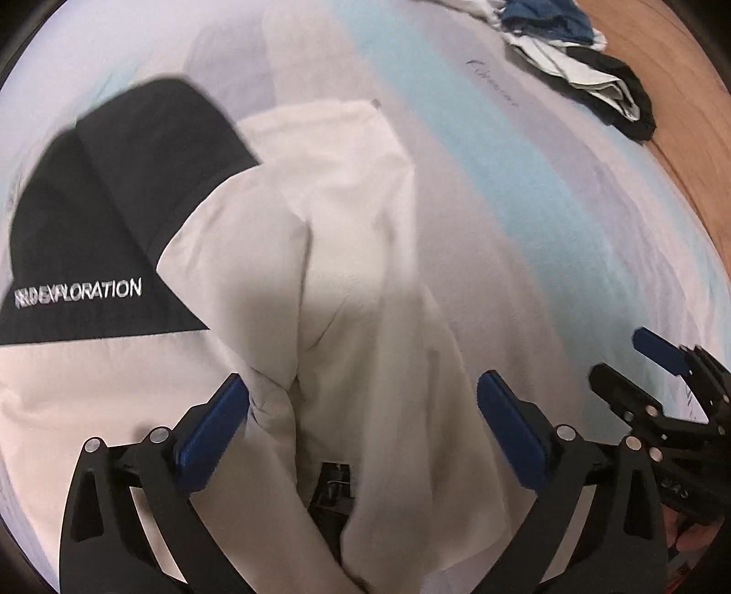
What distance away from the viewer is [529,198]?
0.211 m

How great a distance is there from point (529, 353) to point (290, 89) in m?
0.357

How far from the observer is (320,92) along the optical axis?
10.05 inches

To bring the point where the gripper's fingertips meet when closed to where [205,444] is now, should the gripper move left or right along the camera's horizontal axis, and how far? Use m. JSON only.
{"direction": "left", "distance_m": 0.049}

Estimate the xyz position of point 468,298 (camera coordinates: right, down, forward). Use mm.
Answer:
(66, -3, 171)

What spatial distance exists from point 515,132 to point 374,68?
0.657ft

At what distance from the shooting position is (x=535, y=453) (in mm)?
62

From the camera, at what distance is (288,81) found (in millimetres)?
262

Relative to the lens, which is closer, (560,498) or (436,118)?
(560,498)

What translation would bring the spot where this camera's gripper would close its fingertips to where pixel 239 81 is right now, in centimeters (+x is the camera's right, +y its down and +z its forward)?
(-16.4, -33.0, 13.2)

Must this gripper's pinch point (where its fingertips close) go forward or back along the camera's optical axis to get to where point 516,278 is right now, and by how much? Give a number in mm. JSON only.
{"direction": "forward", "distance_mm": 48}

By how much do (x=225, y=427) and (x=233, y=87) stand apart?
0.383 metres

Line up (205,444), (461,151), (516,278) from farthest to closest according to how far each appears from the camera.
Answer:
(461,151), (516,278), (205,444)

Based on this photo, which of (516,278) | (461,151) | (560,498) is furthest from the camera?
(461,151)

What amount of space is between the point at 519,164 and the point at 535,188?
0.108ft

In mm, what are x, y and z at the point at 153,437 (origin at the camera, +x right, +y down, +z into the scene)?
(-63, 40, 61)

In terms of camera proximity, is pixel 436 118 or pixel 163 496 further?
pixel 436 118

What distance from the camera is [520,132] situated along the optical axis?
25.3 cm

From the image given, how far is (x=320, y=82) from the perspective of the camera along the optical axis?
26.3 cm

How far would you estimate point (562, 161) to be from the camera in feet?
0.787

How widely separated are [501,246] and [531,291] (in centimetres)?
4.0

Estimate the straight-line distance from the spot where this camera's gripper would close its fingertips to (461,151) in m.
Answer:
0.223

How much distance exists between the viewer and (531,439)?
0.218 feet

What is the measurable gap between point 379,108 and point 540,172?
18.0 centimetres

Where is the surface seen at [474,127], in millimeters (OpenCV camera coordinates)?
(121, -190, 247)

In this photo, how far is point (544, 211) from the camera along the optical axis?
206 millimetres

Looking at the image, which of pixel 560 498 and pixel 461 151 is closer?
pixel 560 498
